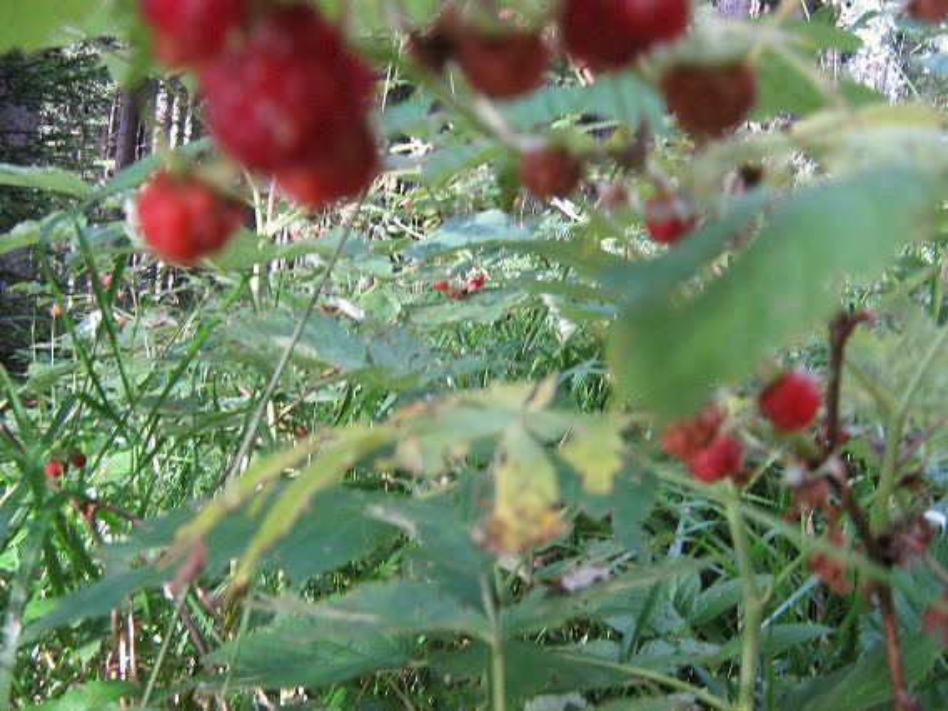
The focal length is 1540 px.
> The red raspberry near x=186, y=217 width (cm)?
1.3
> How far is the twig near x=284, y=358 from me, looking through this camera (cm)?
43.7
